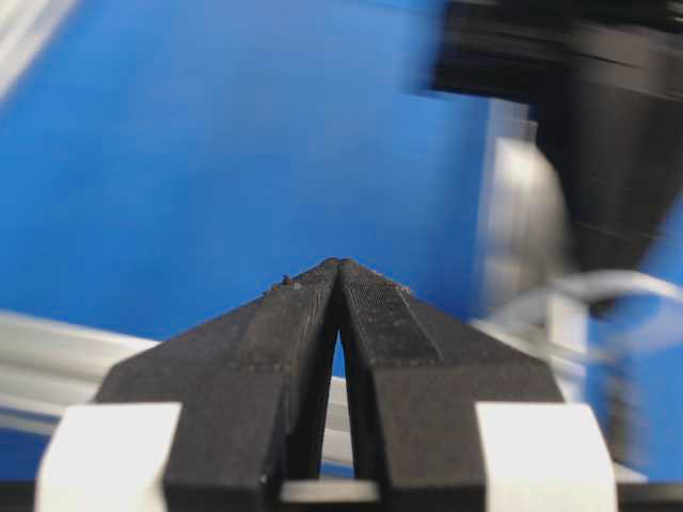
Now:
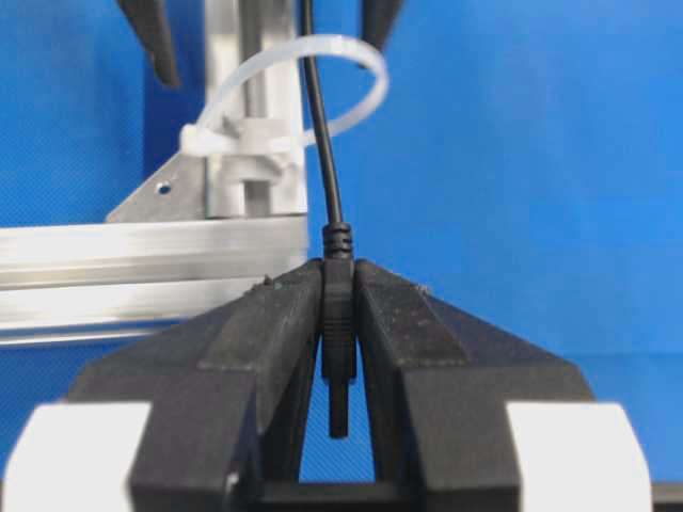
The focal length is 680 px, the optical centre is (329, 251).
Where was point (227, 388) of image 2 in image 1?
on the gripper
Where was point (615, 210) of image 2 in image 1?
out of view
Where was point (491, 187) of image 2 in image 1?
out of view
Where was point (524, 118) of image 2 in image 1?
out of view
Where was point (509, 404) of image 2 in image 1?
on the gripper
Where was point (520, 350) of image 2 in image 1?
on the gripper
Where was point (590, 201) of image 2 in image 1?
out of view
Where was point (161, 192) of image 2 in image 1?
hidden
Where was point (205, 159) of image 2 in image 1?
hidden
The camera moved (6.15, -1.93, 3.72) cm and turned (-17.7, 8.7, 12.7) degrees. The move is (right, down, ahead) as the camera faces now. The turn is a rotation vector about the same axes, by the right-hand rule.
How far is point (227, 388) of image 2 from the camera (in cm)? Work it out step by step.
In image 1: it moves with the camera, so can't triangulate
Estimated depth ≈ 7.2 cm
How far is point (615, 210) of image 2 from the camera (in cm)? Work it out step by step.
In image 1: out of view, so can't triangulate
Estimated depth ≈ 24.3 cm
